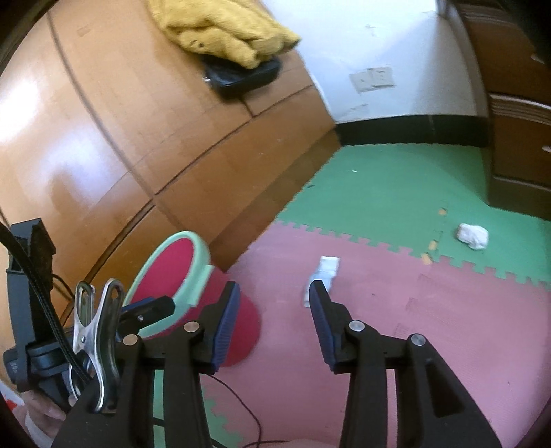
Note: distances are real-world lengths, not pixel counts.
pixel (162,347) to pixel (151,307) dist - 9.5 cm
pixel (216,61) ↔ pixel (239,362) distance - 77.7 cm
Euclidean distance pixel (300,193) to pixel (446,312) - 66.9 cm
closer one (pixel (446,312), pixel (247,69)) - pixel (446,312)
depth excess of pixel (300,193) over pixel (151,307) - 68.7 cm
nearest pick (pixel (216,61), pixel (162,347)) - pixel (162,347)
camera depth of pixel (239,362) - 41.5 cm
